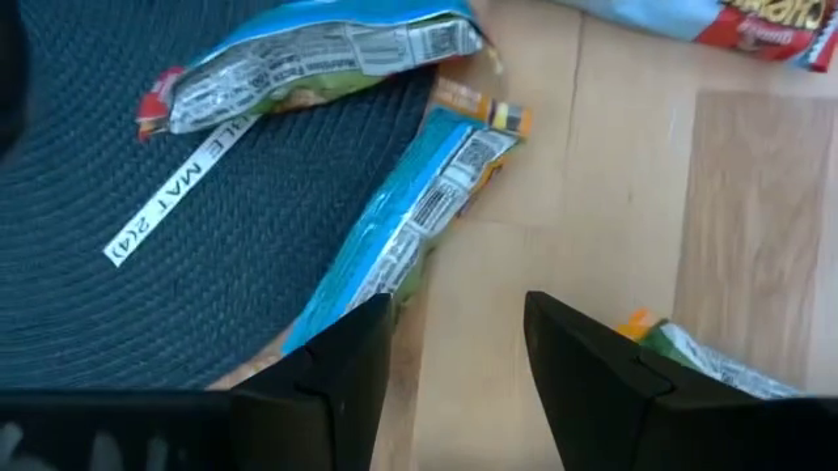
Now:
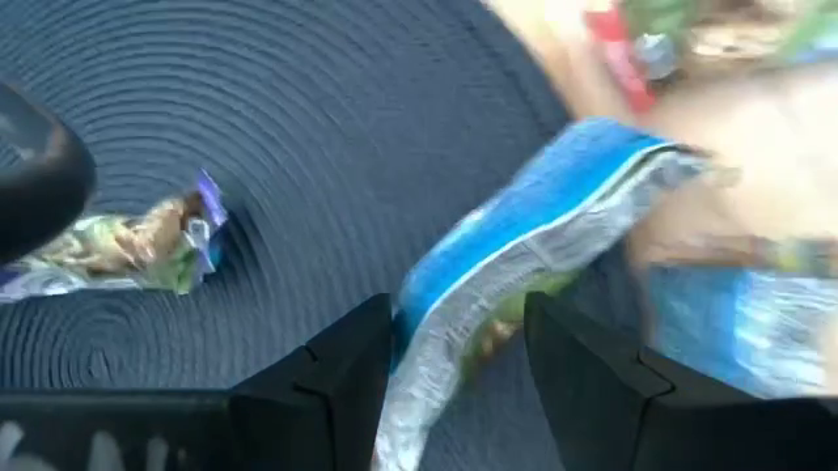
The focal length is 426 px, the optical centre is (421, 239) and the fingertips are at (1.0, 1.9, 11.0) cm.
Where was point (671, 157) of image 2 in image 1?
[463, 25]
